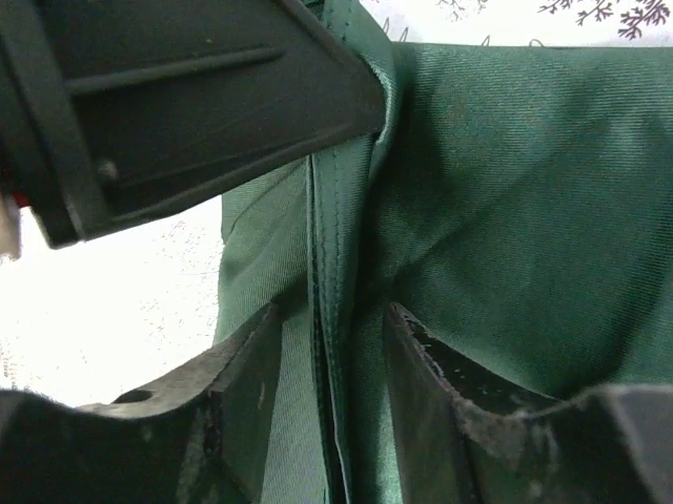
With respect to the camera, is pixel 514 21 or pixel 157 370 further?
pixel 157 370

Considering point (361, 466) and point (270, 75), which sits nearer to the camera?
point (270, 75)

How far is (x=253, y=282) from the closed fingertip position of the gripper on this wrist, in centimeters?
3.3

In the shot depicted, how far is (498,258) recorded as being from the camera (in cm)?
13.2

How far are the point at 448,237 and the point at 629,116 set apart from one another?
0.181ft

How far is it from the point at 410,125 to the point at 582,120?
46mm

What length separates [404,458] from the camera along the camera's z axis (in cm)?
10.1

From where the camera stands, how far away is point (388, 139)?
0.13 m

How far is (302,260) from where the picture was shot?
15.1 cm

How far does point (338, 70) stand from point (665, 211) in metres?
0.08

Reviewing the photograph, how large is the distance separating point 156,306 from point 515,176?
170 millimetres

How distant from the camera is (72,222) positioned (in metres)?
0.07

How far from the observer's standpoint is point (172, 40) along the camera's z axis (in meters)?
0.08

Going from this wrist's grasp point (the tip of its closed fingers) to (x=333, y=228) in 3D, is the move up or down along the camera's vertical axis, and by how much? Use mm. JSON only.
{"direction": "up", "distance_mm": 27}

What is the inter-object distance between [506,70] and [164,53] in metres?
0.09

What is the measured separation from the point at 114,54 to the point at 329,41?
46 mm

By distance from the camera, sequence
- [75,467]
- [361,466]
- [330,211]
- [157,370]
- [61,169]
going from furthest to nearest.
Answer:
[157,370] → [361,466] → [330,211] → [61,169] → [75,467]

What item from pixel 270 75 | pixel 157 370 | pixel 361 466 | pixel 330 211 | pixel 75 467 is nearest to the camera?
pixel 75 467

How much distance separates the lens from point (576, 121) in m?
0.12

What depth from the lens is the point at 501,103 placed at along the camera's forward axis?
12.3 cm

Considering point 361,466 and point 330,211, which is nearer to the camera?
point 330,211

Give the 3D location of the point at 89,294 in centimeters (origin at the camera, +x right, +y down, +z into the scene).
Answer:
(-13.2, 2.3, 24.2)

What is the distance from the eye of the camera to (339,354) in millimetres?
144

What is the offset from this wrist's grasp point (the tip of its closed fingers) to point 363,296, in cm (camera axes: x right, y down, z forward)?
(1.1, -0.5, 0.6)

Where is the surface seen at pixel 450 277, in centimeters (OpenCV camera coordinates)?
(3.5, 0.8, 14.1)

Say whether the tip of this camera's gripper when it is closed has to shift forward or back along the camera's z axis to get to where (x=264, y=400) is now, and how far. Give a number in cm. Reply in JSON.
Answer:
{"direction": "back", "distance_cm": 3.9}

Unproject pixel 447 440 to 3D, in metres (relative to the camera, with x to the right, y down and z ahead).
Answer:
(0.015, 0.025, 0.061)
